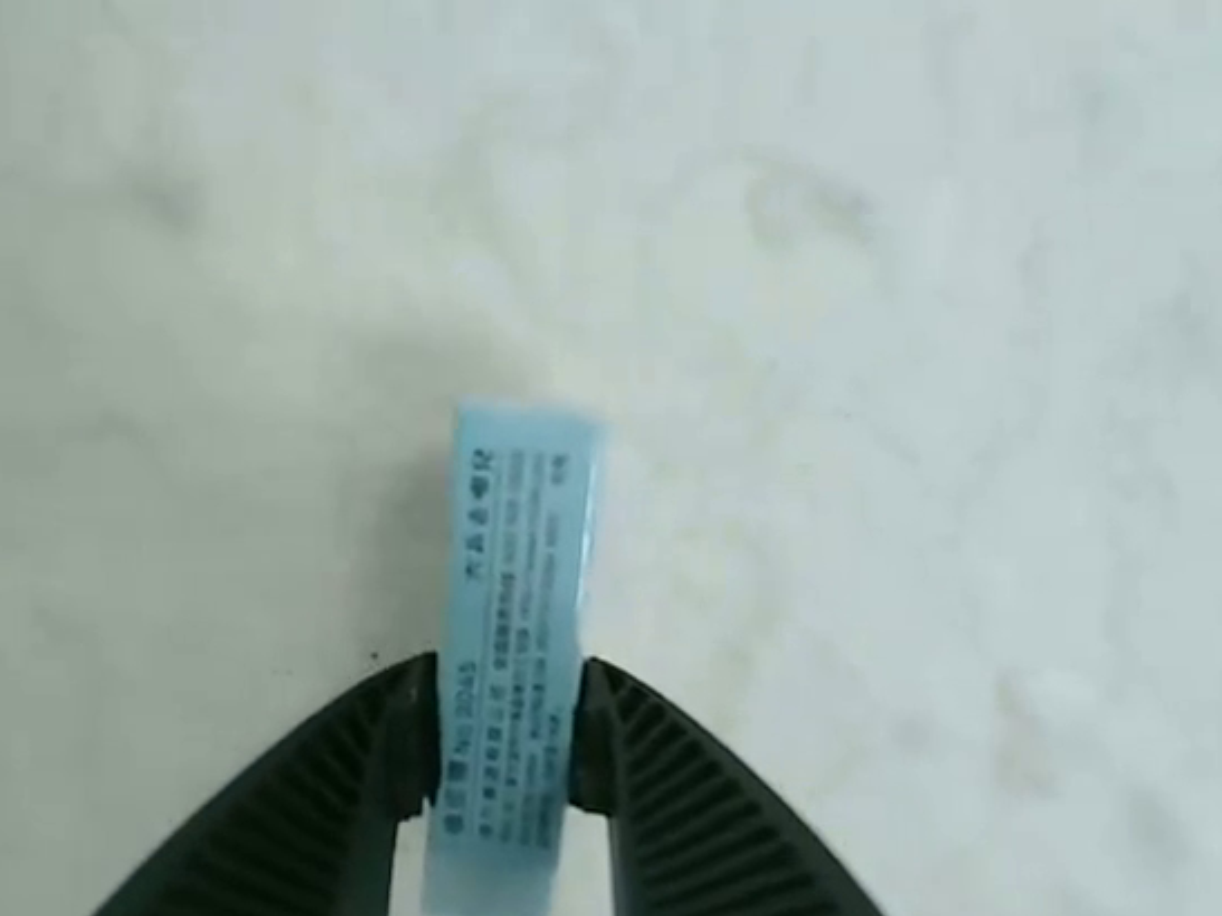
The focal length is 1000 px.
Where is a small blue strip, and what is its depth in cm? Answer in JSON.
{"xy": [528, 539], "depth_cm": 11.9}
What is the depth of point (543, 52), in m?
0.128
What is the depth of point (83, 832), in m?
0.142
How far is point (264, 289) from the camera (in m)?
0.132
